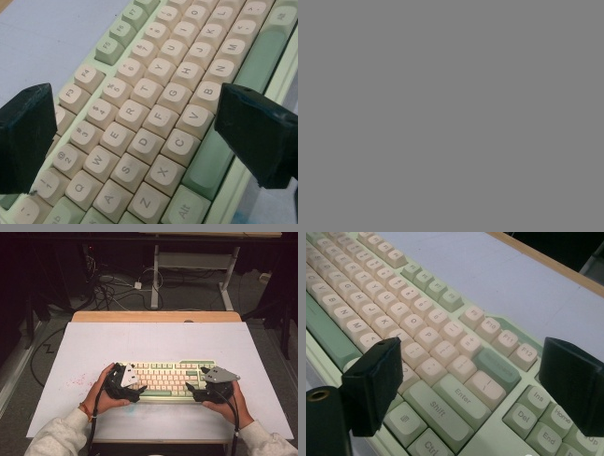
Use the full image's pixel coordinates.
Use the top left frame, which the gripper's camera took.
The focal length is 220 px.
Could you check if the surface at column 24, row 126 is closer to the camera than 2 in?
No
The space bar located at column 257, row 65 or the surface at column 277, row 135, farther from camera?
The space bar located at column 257, row 65
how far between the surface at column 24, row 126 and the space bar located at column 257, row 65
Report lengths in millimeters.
Approx. 136 mm
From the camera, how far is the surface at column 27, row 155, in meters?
Approx. 0.073 m
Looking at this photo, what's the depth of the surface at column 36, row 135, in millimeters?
Approx. 80 mm
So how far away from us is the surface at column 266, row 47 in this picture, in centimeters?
Approx. 14.8 cm
